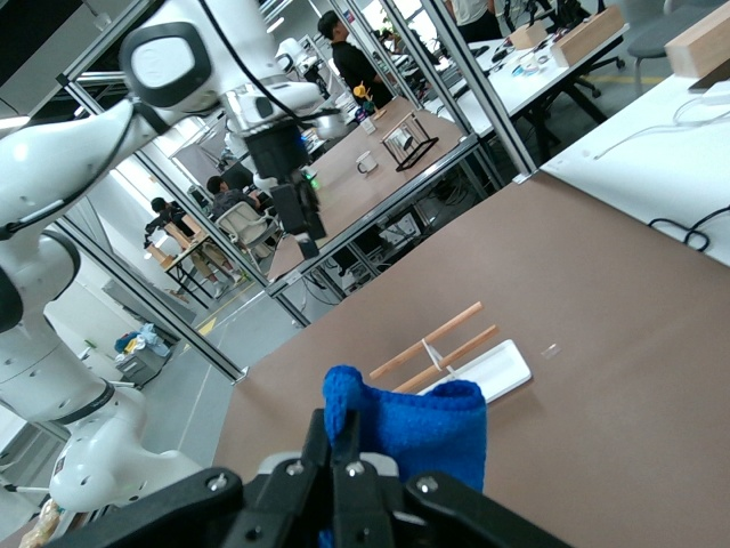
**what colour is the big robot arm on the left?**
mostly white with black parts

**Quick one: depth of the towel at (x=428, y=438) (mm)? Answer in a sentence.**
I'd say 157 mm.

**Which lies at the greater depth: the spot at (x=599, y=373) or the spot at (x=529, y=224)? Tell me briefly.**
Looks like the spot at (x=529, y=224).

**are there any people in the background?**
yes, there are a few people in the background.

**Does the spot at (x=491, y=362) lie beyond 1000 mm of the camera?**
No.

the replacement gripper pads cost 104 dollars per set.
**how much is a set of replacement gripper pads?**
a set costs 104 dollars.

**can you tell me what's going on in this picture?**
a gripper holds a piece of cloth over a brown table near a small rack with wooden rods, with another robot arm and people working in a lab behind.

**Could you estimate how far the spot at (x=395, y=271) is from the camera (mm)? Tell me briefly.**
1387 mm, roughly.

